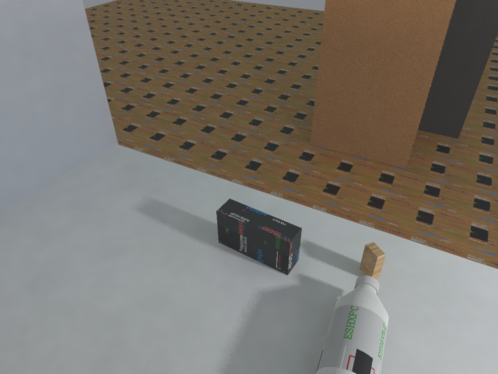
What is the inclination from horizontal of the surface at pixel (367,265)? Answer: roughly 90°
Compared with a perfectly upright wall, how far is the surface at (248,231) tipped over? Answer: roughly 0°
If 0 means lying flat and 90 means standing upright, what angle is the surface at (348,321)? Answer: roughly 24°
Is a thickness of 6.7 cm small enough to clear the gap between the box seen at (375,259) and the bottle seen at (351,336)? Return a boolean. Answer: false
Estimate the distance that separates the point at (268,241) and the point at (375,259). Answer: roughly 15.0 cm
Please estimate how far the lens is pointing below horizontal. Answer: roughly 37°
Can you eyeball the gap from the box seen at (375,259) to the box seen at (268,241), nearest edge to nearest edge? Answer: roughly 9.1 cm
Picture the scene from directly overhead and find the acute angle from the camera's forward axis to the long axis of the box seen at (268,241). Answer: roughly 57°
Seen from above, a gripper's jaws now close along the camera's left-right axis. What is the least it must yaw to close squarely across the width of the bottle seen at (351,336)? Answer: roughly 23°
